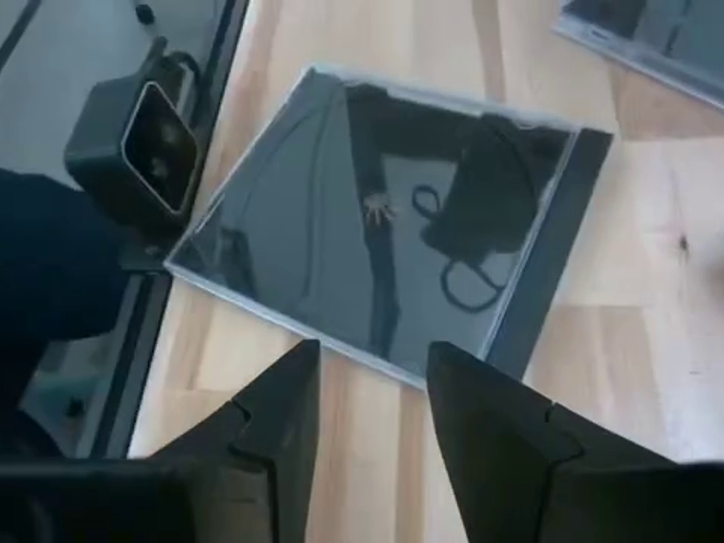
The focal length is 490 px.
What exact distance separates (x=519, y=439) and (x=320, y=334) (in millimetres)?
117

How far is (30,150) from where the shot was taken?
1.33 meters

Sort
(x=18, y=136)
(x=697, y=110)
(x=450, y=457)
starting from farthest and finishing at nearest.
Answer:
(x=18, y=136) → (x=697, y=110) → (x=450, y=457)

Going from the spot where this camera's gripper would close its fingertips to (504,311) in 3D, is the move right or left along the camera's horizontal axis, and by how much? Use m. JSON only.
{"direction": "right", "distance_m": 0.044}

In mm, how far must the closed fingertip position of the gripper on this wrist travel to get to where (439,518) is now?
70

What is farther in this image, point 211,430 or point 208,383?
point 208,383

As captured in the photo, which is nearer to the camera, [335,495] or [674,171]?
[335,495]

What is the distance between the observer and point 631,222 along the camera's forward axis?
188mm

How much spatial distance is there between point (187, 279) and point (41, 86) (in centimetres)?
167.7

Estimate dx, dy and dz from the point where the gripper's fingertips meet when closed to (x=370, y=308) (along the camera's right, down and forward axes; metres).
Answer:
(-0.001, -0.006, 0.069)

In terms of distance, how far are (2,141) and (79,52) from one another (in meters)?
0.39

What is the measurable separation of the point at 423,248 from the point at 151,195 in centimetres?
10.5

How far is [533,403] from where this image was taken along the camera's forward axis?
0.251ft

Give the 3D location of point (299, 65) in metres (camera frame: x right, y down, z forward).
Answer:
(-0.032, -0.106, 0.252)

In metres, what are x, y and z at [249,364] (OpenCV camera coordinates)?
(-0.041, 0.034, 0.178)

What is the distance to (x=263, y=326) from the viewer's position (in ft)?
0.61

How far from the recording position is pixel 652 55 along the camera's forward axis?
0.723ft

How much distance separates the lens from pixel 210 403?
173mm

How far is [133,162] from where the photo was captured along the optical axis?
0.17 m

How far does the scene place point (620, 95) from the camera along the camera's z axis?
8.52 inches

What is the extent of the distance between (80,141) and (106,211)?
0.03m

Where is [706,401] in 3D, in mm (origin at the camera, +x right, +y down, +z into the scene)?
(105, 40, 156)

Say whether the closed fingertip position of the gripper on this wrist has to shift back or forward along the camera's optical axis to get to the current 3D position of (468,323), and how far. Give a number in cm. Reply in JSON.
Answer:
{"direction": "forward", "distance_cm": 5.9}

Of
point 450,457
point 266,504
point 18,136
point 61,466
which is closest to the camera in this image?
point 61,466

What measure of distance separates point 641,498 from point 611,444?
0.02 m

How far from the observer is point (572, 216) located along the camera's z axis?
0.18m

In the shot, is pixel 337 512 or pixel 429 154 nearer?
pixel 337 512
